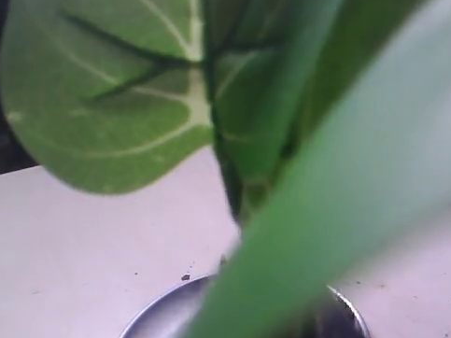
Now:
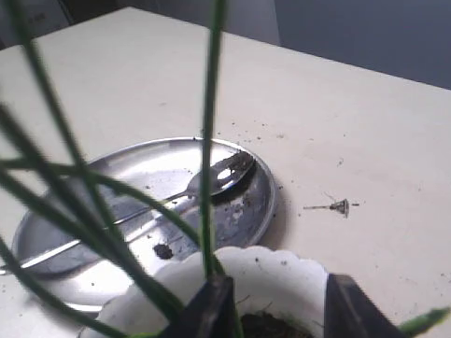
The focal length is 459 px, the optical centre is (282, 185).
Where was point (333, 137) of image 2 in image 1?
[440, 300]
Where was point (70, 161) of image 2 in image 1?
hidden
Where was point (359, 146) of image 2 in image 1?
out of view
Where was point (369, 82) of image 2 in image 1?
out of view
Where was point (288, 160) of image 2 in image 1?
[387, 317]
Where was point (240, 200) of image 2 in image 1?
out of view
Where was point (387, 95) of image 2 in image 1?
out of view
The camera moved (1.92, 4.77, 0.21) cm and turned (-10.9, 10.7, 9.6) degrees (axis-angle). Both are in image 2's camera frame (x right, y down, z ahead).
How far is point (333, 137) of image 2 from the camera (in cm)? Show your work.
In image 1: (440, 300)
Lens distortion: small
Without the rotation = (440, 300) rotated by (10.9, -10.7, -9.6) degrees = (355, 188)
Parallax in y = 188 − 137 = 51 px
Pixels from centre = 188 − 185 = 3 px
Depth = (focal length × move down − pixels from centre × move ahead) ÷ parallax = (459 × 4.77 − 3 × 0.21) ÷ 51 = (2189.43 − 0.63) ÷ 51 = 2188.8 ÷ 51 = 42.9 cm
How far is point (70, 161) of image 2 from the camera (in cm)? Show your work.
In image 1: hidden, so can't triangulate
Depth by eye ≈ 43.9 cm
